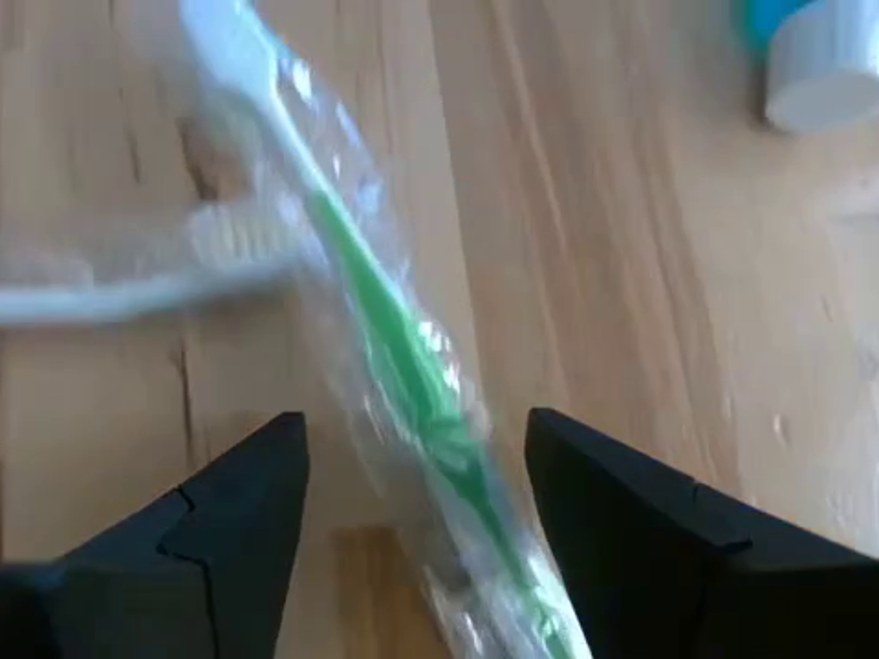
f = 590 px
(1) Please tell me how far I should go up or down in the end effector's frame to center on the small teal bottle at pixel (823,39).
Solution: 7.0 centimeters up
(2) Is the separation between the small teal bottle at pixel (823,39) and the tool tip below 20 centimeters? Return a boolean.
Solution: true
